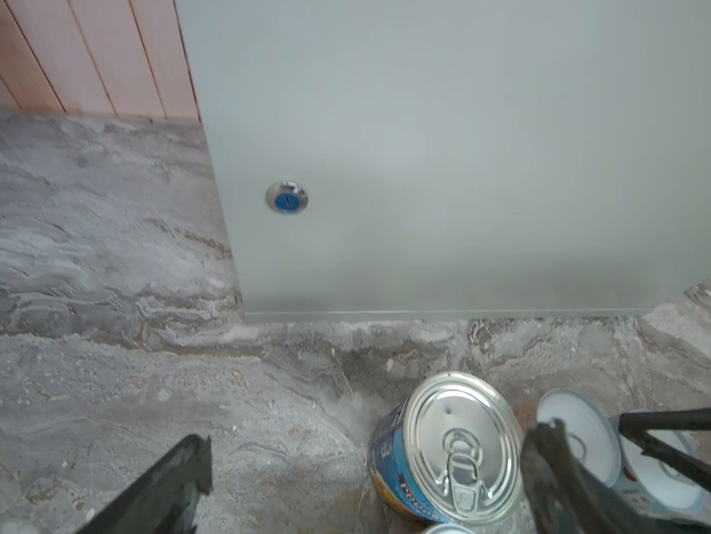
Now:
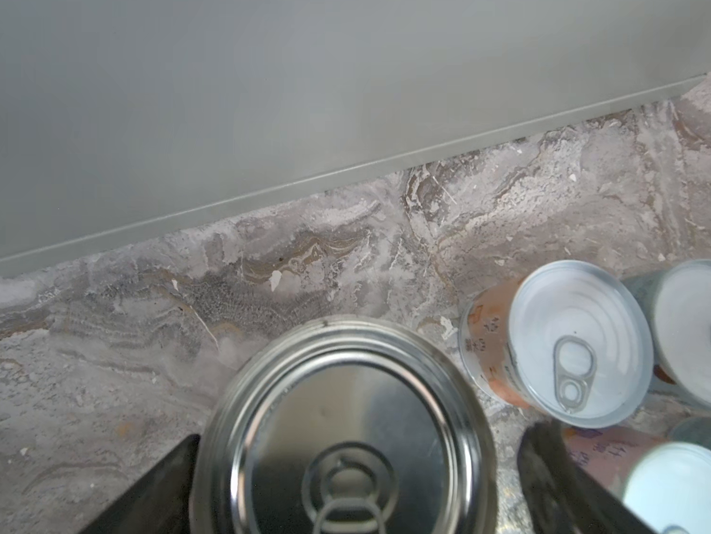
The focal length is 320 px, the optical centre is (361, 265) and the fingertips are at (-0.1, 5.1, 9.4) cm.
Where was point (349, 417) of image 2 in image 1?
[460, 418]
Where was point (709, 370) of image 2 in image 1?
[657, 479]
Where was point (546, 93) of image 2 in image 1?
[555, 297]
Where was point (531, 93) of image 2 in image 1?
[547, 295]
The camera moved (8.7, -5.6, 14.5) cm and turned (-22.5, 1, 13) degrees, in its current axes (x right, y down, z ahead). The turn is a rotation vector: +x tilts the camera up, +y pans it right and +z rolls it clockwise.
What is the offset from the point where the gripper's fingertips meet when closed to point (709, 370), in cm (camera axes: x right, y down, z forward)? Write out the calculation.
Match in image 1: (657, 479)
Lens distortion: small, but non-square pixels can throw off triangulation
Depth ≈ 16.1 cm
Right of the camera ≈ 17.6 cm
Down from the camera ≈ 4.9 cm
From the fingertips = (right, down, depth) − fingertips = (17.6, 4.9, 16.1) − (-0.1, 5.1, 9.4) = (17.7, -0.2, 6.7) cm
Between the fingers? no
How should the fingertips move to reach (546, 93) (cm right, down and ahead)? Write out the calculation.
Match in image 1: (555, 297)
Lens distortion: small, but non-square pixels can throw off triangulation
Depth ≈ 20.8 cm
Right of the camera ≈ 12.0 cm
Down from the camera ≈ -10.5 cm
From the fingertips = (right, down, depth) − fingertips = (12.0, -10.5, 20.8) − (-0.1, 5.1, 9.4) = (12.1, -15.6, 11.4) cm
Between the fingers? no
